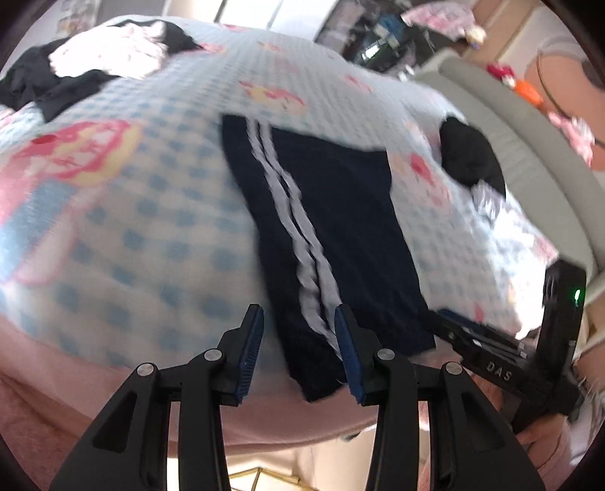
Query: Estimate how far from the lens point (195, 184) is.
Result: 0.167 metres
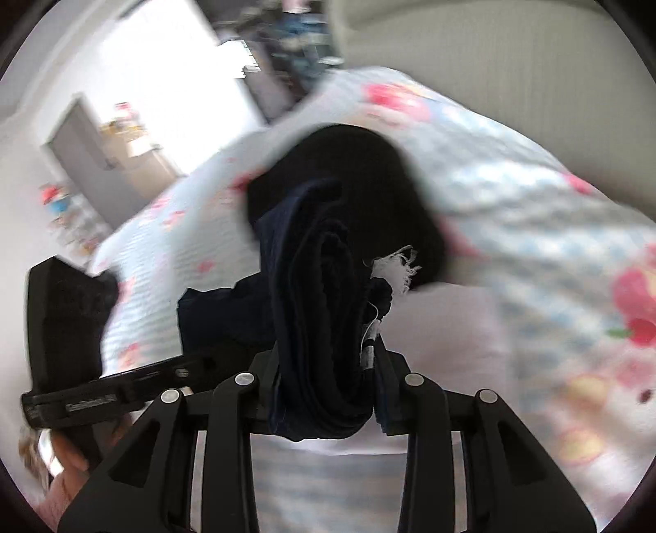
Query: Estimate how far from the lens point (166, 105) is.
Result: 1.279 metres
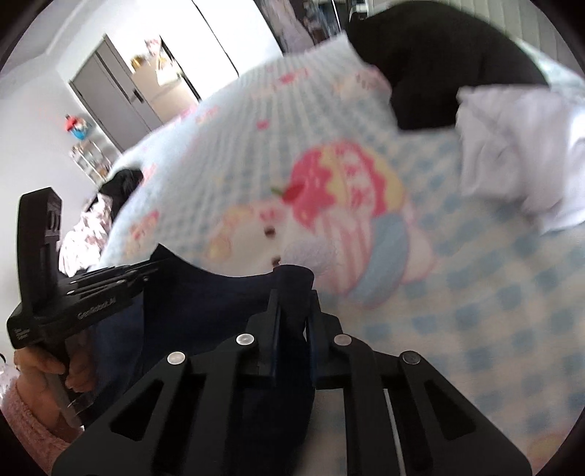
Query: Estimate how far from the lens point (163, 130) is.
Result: 0.935 metres
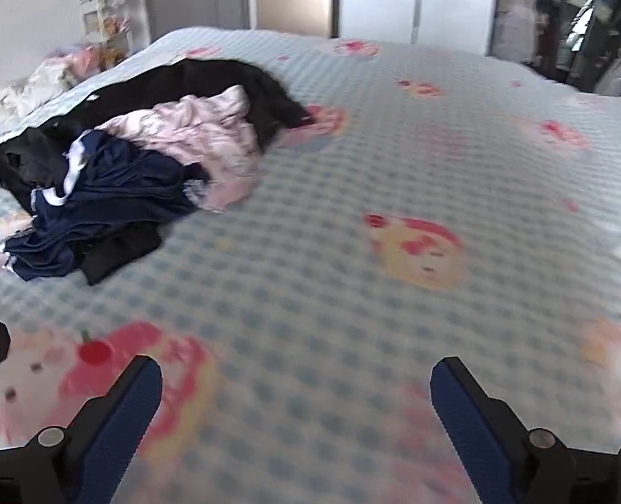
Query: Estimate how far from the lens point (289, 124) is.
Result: 0.660 metres
